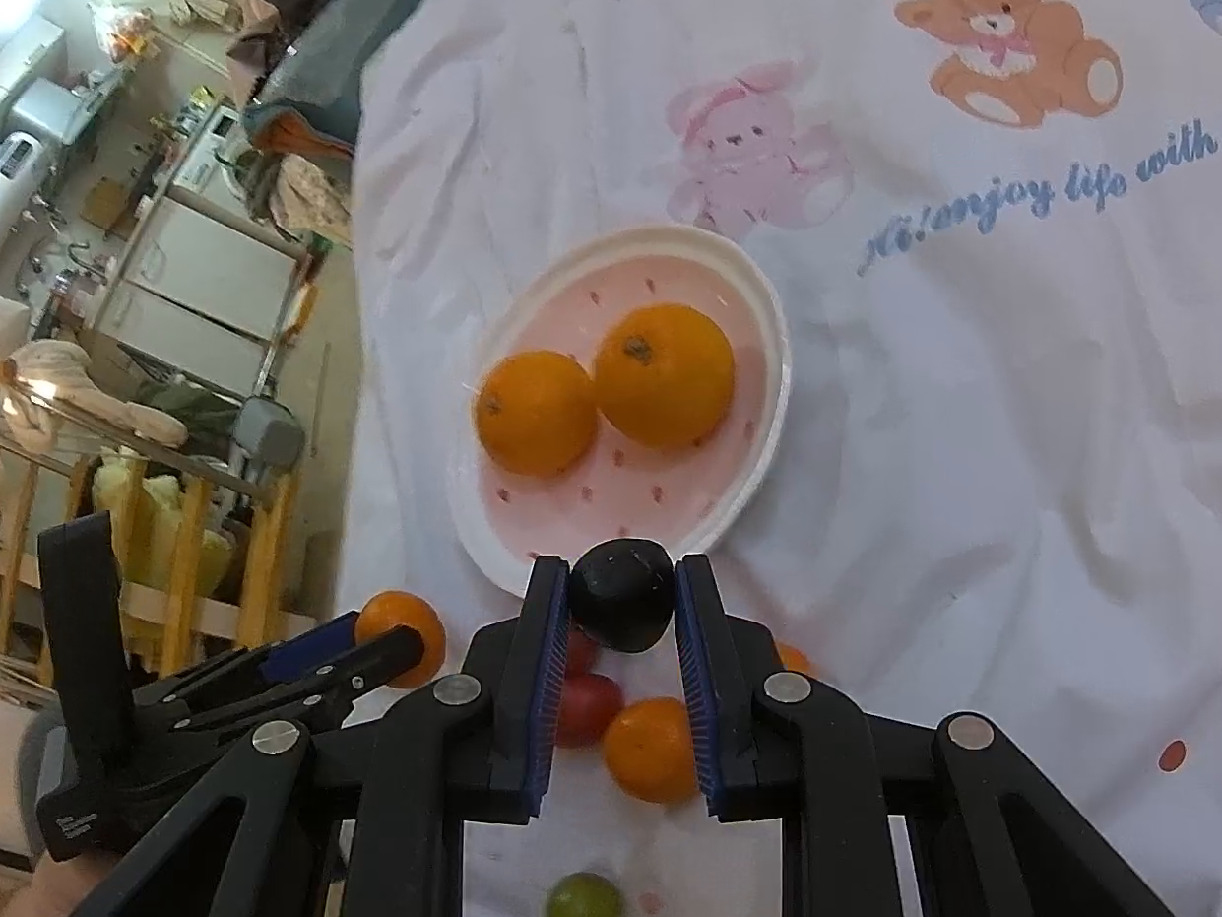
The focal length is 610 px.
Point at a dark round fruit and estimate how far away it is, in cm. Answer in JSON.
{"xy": [621, 585], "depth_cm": 11.4}
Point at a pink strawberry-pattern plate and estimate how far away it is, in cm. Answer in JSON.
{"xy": [681, 501], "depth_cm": 26.7}
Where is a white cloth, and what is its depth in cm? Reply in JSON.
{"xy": [1053, 501], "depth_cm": 16.4}
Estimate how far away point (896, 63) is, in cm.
25.5
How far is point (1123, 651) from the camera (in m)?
0.129
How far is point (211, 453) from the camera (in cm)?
197.0
